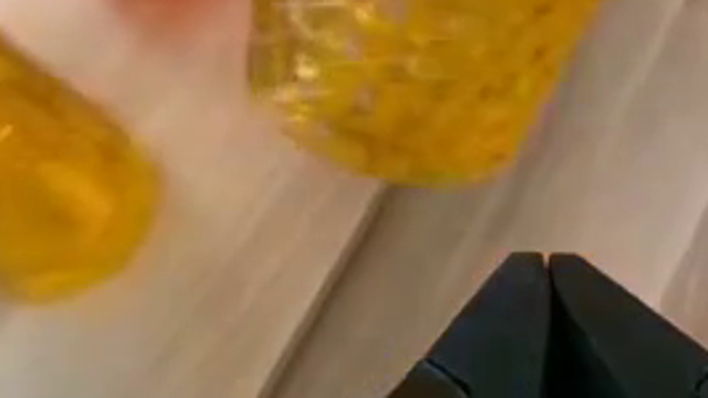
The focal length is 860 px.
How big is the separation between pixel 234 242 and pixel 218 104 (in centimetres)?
5.1

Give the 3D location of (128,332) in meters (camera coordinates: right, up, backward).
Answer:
(-0.070, -0.042, -0.289)

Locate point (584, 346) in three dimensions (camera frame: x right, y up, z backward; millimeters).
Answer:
(22, -14, -79)

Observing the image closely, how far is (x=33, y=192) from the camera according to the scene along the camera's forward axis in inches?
9.55

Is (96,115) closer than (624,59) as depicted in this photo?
Yes

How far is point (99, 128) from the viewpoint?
10.70 inches

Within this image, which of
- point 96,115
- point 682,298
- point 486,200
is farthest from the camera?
point 486,200

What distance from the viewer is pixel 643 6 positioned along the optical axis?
343 millimetres

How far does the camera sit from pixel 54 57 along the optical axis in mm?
324

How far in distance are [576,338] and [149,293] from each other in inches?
8.97

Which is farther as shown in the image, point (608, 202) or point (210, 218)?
point (608, 202)

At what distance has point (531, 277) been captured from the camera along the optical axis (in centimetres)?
9.5

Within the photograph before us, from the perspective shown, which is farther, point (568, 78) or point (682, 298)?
point (568, 78)

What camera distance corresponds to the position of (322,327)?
0.321 metres

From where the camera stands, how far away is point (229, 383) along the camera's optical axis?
27.9 centimetres

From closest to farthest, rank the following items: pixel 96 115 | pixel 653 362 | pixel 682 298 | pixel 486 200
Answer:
1. pixel 653 362
2. pixel 96 115
3. pixel 682 298
4. pixel 486 200

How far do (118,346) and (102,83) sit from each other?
0.094 metres

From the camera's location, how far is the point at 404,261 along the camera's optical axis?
32.5cm

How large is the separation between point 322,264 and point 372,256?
0.045 meters

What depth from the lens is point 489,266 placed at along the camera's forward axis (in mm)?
319

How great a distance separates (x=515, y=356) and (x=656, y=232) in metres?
0.258

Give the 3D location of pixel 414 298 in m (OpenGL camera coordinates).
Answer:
(0.023, -0.036, -0.320)

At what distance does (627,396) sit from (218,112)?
25.4cm
